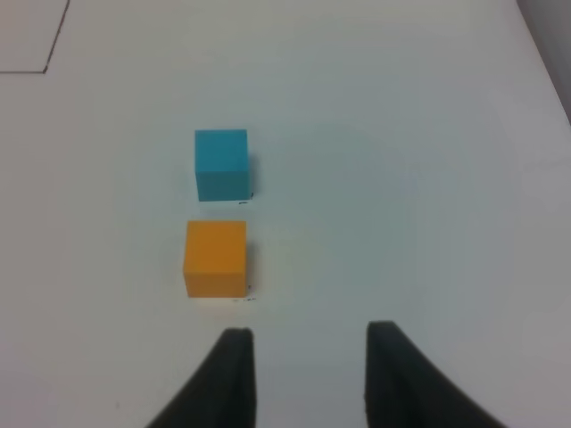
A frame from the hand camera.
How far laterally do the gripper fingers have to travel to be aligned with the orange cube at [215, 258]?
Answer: Left by 1.7 in.
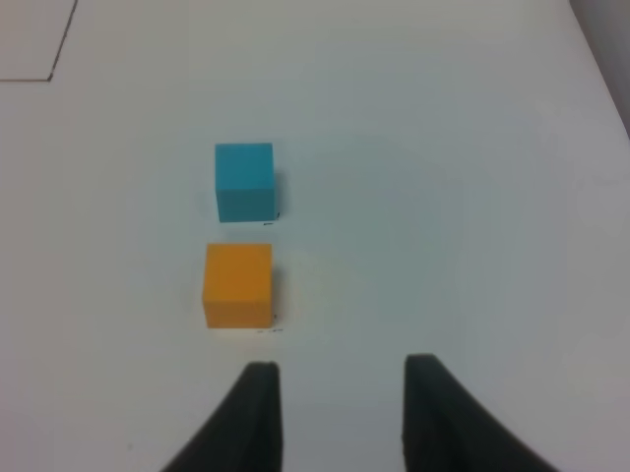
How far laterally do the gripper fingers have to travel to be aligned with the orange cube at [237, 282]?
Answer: Left by 1.7 in.
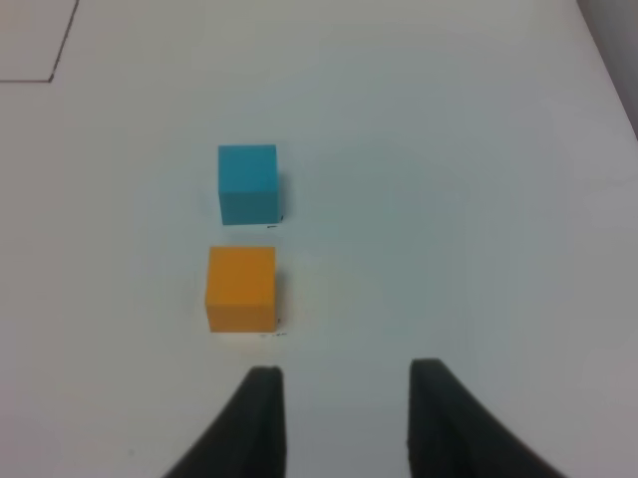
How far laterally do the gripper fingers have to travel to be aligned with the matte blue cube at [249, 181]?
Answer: Left by 1.6 in.
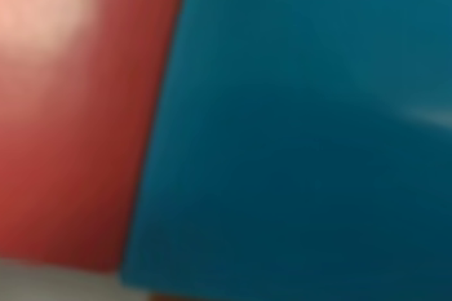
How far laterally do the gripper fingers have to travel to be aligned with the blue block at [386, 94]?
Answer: Right by 0.6 in.
